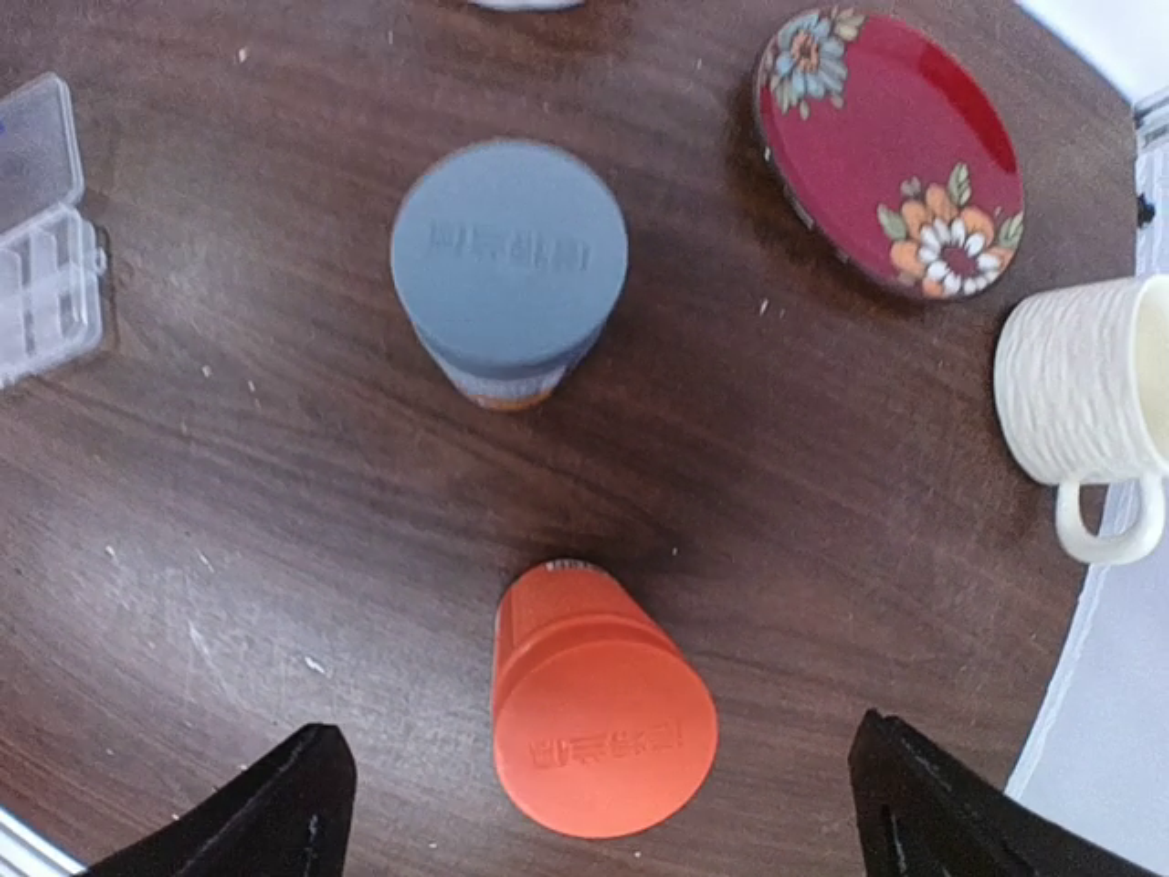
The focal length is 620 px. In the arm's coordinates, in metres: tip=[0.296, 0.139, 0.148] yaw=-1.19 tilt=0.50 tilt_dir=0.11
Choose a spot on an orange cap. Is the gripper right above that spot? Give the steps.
Orange cap: pixel (607, 720)
Going straight down, the gripper lands at: (580, 698)
Error right in the picture: about 0.006 m
Error up in the picture: about -0.007 m
Picture right, in the arm's axes = (cos(yaw), sin(yaw)) = (cos(-1.19), sin(-1.19)) = (0.372, -0.928)
Picture up, in the arm's axes = (-sin(yaw), cos(yaw)) = (0.928, 0.372)
Move = error right * picture right + error up * picture up = 0.006 * (0.372, -0.928) + (-0.007) * (0.928, 0.372) = (-0.004, -0.008) m
Target = tip + move = (0.296, 0.139) + (-0.004, -0.008) = (0.292, 0.131) m
Length of the move = sqrt((-0.004)^2 + (-0.008)^2) = 0.009 m
Lined up (within 0.02 m)? 0.009 < 0.02, so yes
